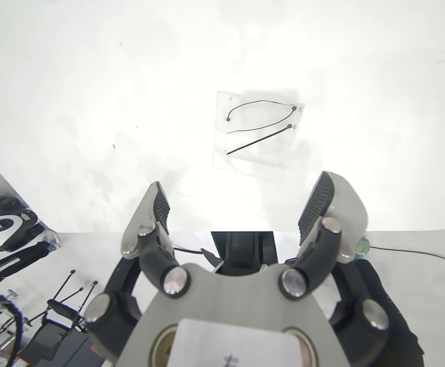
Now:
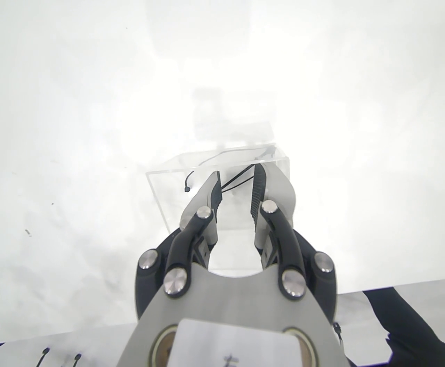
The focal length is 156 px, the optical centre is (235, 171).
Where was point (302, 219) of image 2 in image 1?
[310, 164]
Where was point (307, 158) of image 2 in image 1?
[324, 115]
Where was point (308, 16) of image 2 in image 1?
[346, 8]
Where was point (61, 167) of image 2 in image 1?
[151, 100]
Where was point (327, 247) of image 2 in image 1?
hidden
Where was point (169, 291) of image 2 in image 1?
on the gripper
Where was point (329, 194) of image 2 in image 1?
[334, 146]
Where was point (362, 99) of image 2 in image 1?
[373, 74]
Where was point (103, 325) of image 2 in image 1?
hidden
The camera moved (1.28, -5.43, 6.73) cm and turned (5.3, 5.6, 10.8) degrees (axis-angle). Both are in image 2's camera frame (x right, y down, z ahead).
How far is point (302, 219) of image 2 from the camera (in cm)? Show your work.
In image 1: (310, 164)
Lens distortion: small
Corrected for the turn = (310, 164) rotated by (-5.3, -5.6, -10.8) degrees = (291, 166)
Parallax in y = 166 − 219 = -53 px
Pixels from centre = 166 − 171 = -5 px
Depth = (focal length × move down − pixels from centre × move ahead) ÷ parallax = (156 × (-5.43) − (-5) × 6.73) ÷ (-53) = (-847.08 − (-33.65)) ÷ (-53) = -813.43 ÷ (-53) = 15.3 cm
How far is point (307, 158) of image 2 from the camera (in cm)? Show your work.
In image 1: (324, 115)
Lens distortion: small
Corrected for the turn = (324, 115) rotated by (-5.3, -5.6, -10.8) degrees = (293, 120)
Parallax in y = 120 − 158 = -38 px
Pixels from centre = 120 − 171 = -51 px
Depth = (focal length × move down − pixels from centre × move ahead) ÷ parallax = (156 × (-5.43) − (-51) × 6.73) ÷ (-38) = (-847.08 − (-343.23)) ÷ (-38) = -503.85 ÷ (-38) = 13.3 cm
